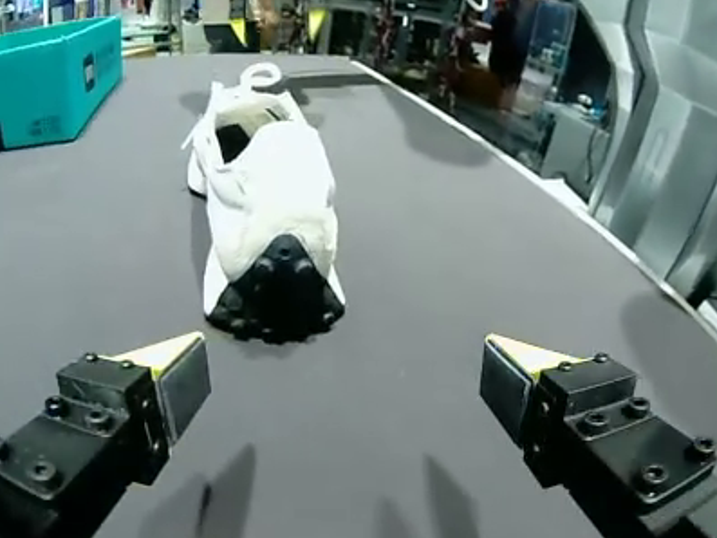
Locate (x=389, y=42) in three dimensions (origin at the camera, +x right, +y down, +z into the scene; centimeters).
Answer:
(22.4, -163.7, 242.7)

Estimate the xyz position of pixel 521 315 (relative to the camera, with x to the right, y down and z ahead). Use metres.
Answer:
(0.125, 0.039, 0.277)

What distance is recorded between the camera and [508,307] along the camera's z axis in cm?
28.2

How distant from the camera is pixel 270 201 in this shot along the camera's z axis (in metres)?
0.183

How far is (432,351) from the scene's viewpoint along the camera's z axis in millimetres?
242

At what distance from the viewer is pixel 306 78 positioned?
2.475ft

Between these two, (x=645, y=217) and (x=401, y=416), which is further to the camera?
(x=645, y=217)

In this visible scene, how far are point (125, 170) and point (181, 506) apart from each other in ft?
1.148

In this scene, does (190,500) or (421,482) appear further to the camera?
(421,482)

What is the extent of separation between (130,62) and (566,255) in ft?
3.390

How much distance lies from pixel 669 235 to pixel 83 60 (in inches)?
40.71

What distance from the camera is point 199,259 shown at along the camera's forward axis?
275mm

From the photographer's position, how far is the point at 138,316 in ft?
0.727

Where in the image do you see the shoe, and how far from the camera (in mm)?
(266,197), 183 mm

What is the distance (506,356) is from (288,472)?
133 millimetres

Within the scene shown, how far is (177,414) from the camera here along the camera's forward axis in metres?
0.085

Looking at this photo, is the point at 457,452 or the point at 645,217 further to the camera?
the point at 645,217

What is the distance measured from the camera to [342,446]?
0.184 metres
